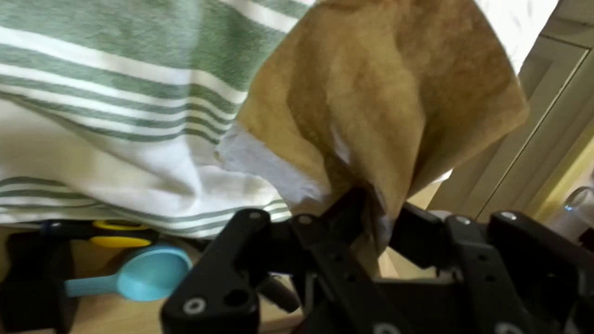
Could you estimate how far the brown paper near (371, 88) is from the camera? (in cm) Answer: The depth is 14.2 cm.
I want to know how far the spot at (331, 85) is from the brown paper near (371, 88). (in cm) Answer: Just about 1.7 cm.
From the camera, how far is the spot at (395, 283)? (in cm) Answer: Close to 8.7 cm.
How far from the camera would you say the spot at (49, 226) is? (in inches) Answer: 11.8 in, roughly.
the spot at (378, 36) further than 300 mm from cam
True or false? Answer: false
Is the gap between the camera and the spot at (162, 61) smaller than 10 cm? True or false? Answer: false
